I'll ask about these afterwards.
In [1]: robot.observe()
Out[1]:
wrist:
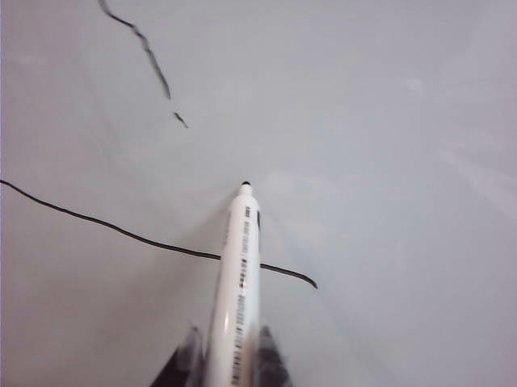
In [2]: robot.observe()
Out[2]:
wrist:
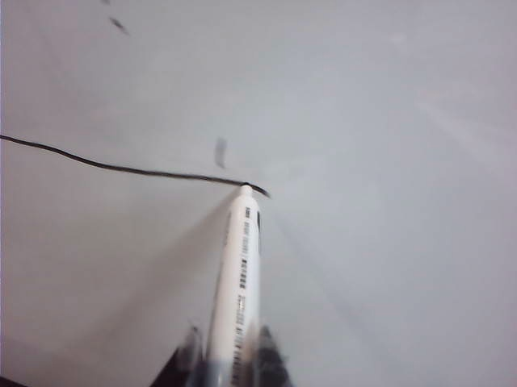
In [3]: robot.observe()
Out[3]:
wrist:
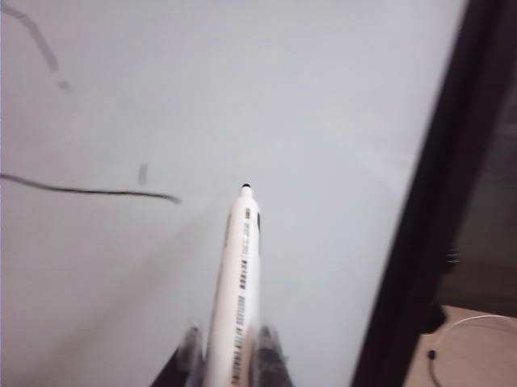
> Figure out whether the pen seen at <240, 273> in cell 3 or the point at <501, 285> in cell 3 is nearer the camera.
The pen seen at <240, 273> in cell 3.
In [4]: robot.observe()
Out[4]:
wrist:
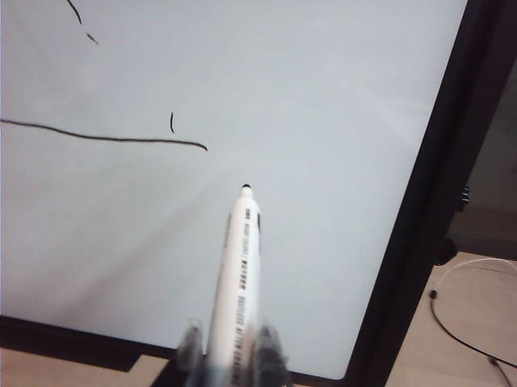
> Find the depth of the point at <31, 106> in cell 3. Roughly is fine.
Roughly 28 cm.
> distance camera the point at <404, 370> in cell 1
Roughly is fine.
Roughly 20 cm.
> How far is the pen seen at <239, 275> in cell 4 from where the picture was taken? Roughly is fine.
Roughly 11 cm.
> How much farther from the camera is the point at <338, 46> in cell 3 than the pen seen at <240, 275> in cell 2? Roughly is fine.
13 cm.
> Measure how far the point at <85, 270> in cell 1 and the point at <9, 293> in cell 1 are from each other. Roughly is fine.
Roughly 7 cm.
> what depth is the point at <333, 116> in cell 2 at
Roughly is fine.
Roughly 18 cm.
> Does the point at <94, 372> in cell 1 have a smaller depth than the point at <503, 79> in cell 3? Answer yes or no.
No.
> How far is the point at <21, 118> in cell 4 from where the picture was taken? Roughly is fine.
Roughly 31 cm.
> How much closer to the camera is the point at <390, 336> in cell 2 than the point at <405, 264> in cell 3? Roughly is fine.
6 cm.
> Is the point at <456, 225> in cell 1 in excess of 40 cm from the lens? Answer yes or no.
No.
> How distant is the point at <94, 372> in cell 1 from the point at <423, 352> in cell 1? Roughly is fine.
Roughly 23 cm.
